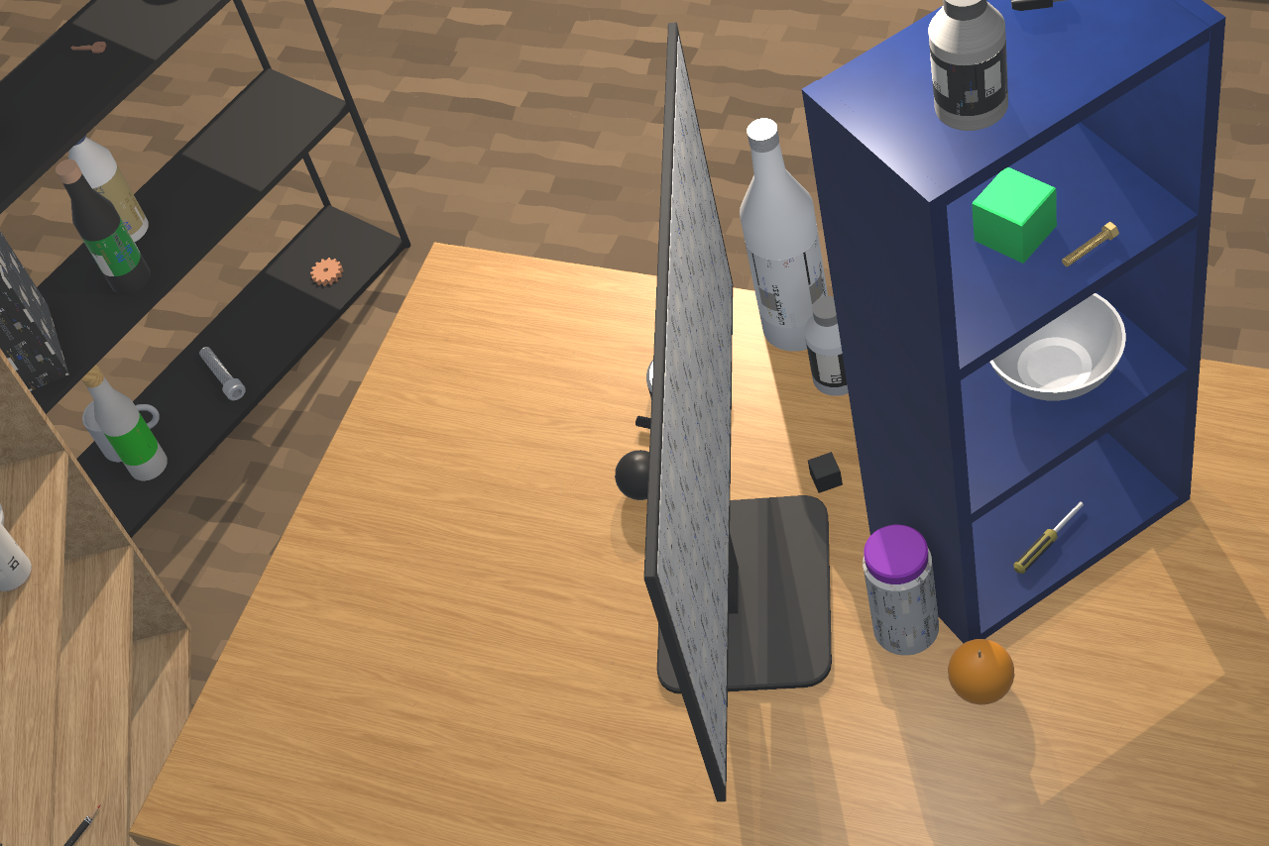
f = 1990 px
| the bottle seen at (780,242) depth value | 2.01 metres |
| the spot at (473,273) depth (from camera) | 2.31 metres |
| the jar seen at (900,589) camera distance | 1.81 metres |
